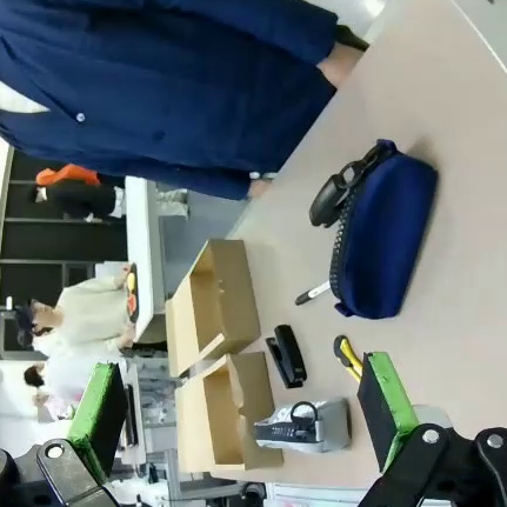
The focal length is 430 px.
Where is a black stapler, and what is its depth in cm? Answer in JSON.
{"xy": [284, 347], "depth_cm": 76.5}
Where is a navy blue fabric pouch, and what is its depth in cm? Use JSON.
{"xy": [388, 186], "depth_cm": 45.7}
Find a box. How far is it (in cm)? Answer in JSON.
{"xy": [221, 402], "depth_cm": 99.6}
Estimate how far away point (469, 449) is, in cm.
8.6
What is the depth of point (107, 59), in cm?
62.3
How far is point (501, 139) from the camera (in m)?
0.37
